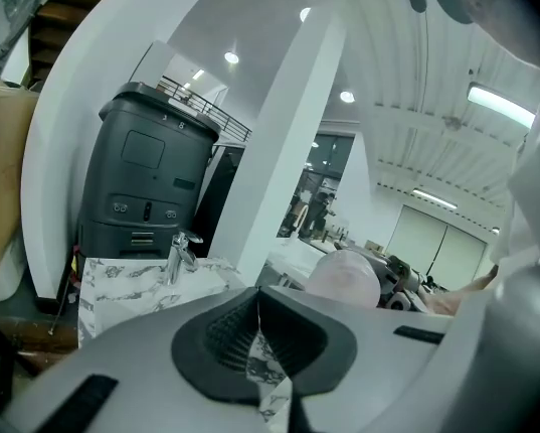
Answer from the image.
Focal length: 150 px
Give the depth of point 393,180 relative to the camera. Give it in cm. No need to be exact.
Roughly 402 cm
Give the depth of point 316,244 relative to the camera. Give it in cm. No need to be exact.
Roughly 185 cm
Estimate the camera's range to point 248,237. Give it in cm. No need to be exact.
Roughly 65 cm
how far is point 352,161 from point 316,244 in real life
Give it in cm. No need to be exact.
Roughly 481 cm
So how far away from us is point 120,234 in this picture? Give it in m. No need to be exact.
Roughly 0.47 m
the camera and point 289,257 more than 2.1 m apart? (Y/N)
N
